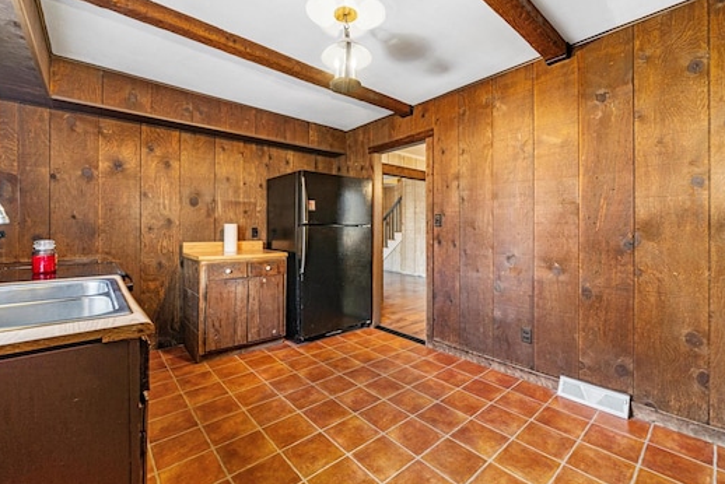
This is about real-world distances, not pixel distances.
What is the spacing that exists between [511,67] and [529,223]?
1.19m

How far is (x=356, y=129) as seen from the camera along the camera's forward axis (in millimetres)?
3904

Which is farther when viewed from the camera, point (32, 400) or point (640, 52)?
point (640, 52)

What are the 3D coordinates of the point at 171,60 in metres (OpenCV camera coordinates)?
(-1.39, -1.33, 2.34)

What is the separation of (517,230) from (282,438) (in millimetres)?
2057

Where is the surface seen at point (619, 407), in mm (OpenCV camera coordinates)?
(1546, 991, 1994)

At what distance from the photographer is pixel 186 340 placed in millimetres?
2983

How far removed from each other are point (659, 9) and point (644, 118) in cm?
59

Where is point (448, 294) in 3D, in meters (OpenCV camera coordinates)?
(0.78, 0.46, 2.95)

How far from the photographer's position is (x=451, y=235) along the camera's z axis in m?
2.91

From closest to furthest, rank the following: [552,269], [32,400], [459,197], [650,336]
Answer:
[32,400]
[650,336]
[552,269]
[459,197]

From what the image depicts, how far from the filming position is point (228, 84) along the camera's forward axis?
2.73 meters

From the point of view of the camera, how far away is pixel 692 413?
179 centimetres

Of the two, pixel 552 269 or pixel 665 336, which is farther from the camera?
pixel 552 269

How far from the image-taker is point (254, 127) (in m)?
3.25

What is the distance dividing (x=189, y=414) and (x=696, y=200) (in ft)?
10.1

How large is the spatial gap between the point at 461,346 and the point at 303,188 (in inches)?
79.3

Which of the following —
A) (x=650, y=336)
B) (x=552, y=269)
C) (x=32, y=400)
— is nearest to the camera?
(x=32, y=400)

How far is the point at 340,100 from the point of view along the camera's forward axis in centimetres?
304

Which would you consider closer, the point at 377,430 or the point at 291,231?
the point at 377,430

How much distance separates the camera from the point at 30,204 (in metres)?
2.46

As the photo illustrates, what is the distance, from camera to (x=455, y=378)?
8.13ft

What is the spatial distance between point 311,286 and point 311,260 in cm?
25
